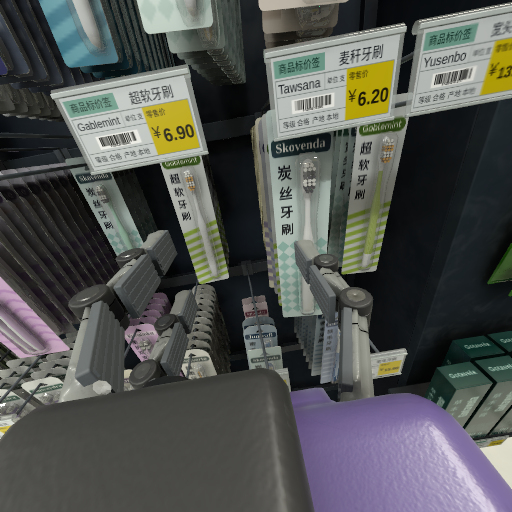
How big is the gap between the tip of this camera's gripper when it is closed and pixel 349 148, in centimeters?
24.2

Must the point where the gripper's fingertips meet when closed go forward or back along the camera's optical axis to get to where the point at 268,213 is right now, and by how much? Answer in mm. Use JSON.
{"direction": "forward", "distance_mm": 112}

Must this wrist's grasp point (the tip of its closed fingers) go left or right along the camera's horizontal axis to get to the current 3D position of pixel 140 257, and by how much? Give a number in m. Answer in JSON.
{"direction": "left", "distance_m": 0.051}

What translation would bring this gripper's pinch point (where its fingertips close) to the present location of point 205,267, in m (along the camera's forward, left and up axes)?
(0.234, 0.081, -0.009)

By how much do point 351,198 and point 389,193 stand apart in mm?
51

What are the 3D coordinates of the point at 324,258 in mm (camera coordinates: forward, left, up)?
(131, -43, -2)

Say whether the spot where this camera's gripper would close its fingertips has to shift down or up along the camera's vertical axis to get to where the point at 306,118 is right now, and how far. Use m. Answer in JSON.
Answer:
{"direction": "up", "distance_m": 0.105}

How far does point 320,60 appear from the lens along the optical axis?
128 mm

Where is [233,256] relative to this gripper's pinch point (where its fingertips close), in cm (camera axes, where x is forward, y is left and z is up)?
(41.4, 4.9, 1.1)

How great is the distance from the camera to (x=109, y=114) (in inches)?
5.23

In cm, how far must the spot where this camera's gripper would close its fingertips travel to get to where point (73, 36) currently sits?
24.7

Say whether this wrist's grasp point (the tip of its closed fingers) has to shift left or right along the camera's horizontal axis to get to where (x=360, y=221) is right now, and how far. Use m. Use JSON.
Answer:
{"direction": "right", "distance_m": 0.166}

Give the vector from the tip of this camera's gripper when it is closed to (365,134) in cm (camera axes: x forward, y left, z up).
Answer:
(9.8, -14.3, 15.8)

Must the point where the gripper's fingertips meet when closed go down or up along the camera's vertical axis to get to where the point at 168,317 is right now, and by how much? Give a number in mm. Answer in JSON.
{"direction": "down", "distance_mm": 31}

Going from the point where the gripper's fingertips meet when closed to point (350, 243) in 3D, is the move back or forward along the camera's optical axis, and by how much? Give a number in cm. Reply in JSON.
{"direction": "forward", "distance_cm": 17.5}

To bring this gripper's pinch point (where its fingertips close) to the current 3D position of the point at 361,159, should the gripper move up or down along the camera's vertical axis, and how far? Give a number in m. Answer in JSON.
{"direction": "up", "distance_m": 0.134}

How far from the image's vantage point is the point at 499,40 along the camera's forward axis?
0.424 feet

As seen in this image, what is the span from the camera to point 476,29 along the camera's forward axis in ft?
0.413

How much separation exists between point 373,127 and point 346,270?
8.15 inches

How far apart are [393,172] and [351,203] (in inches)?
2.40
